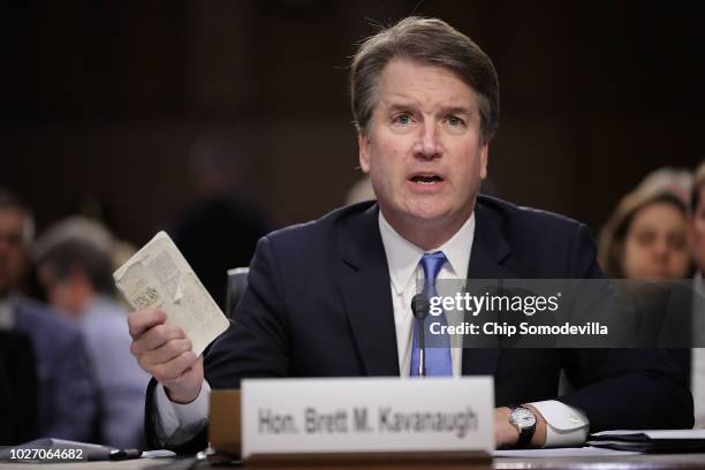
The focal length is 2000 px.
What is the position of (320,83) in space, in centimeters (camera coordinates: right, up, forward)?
(-23, 111, 1463)

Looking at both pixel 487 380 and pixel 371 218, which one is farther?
pixel 371 218

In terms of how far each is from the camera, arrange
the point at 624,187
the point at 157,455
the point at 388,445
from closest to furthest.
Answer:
the point at 388,445, the point at 157,455, the point at 624,187

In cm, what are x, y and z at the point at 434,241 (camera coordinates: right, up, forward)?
(19, -1, 456)

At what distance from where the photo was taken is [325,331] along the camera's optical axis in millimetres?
4351

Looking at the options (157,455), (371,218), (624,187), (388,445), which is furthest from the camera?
(624,187)

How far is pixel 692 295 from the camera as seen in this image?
4.92 m

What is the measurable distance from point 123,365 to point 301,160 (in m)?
5.45

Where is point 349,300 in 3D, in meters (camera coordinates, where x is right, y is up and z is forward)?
(-0.01, -0.14, 4.37)

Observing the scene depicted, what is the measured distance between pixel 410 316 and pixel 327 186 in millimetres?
10413

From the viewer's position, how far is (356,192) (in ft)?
26.1

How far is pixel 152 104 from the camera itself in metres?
14.8

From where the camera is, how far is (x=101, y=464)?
3.51 meters

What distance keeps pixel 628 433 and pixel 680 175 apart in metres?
5.12

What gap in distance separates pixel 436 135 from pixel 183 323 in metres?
0.97

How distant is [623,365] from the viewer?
4.34m

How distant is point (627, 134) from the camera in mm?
14108

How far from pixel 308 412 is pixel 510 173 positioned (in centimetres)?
1119

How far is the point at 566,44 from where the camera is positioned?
521 inches

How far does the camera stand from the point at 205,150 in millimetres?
13750

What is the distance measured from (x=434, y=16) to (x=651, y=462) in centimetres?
192

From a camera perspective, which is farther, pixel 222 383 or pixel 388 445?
pixel 222 383

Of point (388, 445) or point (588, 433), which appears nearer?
point (388, 445)
